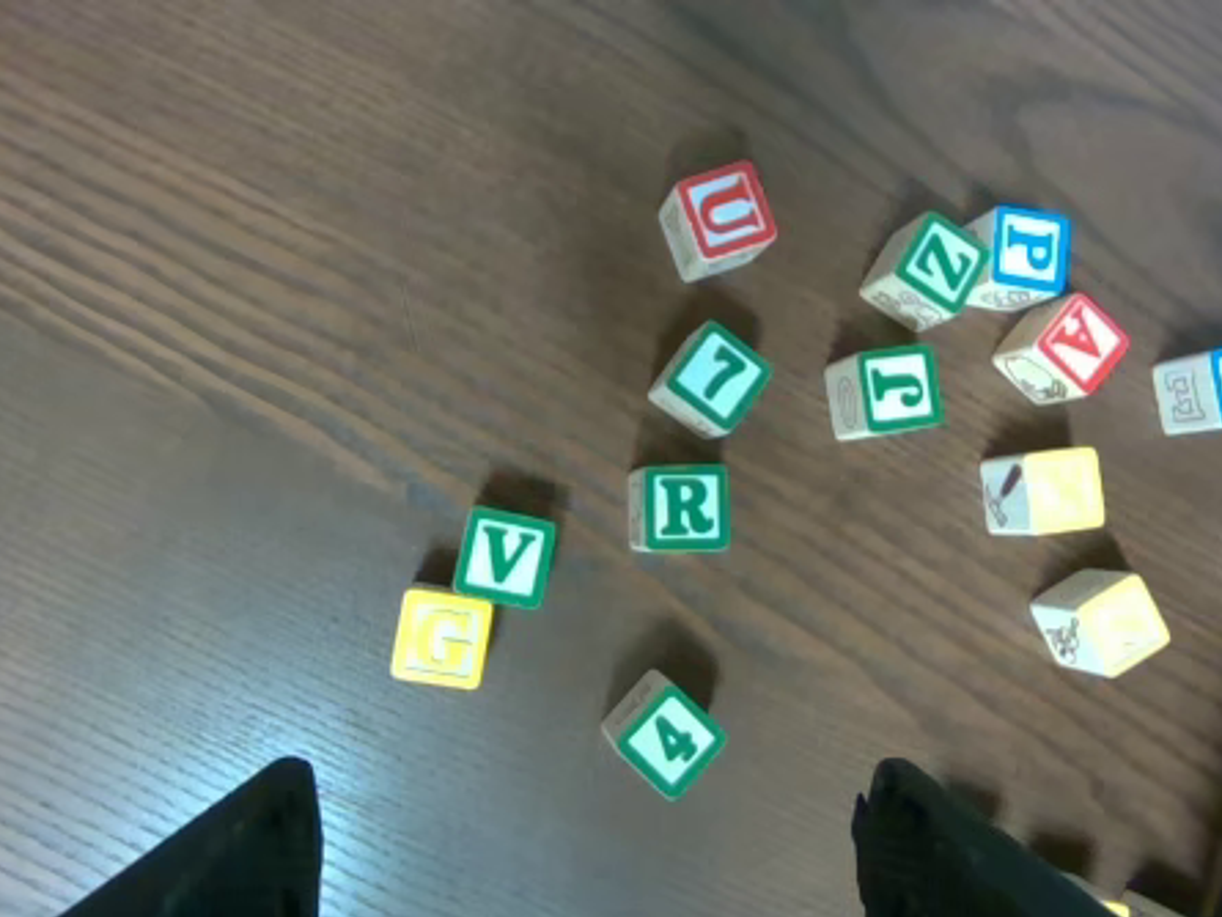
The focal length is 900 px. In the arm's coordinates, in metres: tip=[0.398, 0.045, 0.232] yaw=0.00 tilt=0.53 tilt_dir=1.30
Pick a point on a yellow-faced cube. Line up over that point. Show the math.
Yellow-faced cube: pixel (440, 641)
Where the gripper would land: (483, 628)
Gap right in the image ≈ -0.014 m
Gap up in the image ≈ -0.004 m
Image right, in the arm's axes = (cos(yaw), sin(yaw)) = (cos(0.00), sin(0.00)) = (1.000, 0.000)
Image up, in the arm's axes = (-sin(yaw), cos(yaw)) = (0.000, 1.000)
Move = gap right * image right + gap up * image up = -0.014 * (1.000, 0.000) + (-0.004) * (0.000, 1.000) = (-0.014, -0.004) m
Goal = tip + move = (0.398, 0.045) + (-0.014, -0.004) = (0.384, 0.041) m
Length of the move = sqrt((-0.014)^2 + (-0.004)^2) = 0.015 m
Already lined up (within 0.02 m)? 0.015 < 0.02, so yes
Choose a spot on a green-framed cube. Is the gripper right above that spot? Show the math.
Green-framed cube: pixel (512, 539)
Where the gripper would land: (483, 628)
Gap right in the image ≈ 0.009 m
Gap up in the image ≈ 0.030 m
Image right, in the arm's axes = (cos(yaw), sin(yaw)) = (cos(0.00), sin(0.00)) = (1.000, 0.000)
Image up, in the arm's axes = (-sin(yaw), cos(yaw)) = (0.000, 1.000)
Move = gap right * image right + gap up * image up = 0.009 * (1.000, 0.000) + 0.030 * (0.000, 1.000) = (0.009, 0.030) m
Goal = tip + move = (0.398, 0.045) + (0.009, 0.030) = (0.407, 0.075) m
Length of the move = sqrt(0.009^2 + 0.030^2) = 0.031 m
Lined up (within 0.02 m)? 0.031 >= 0.02, so no
